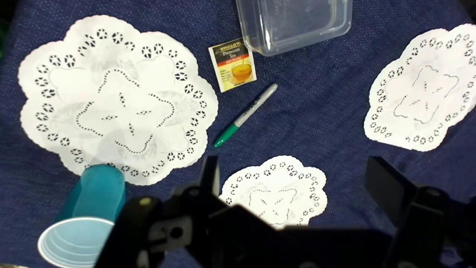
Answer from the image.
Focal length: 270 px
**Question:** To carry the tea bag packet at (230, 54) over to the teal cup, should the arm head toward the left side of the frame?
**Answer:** yes

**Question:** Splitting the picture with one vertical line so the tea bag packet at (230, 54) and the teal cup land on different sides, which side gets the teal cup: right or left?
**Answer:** left

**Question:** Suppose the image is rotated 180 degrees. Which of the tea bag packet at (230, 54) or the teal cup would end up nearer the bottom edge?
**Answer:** the tea bag packet

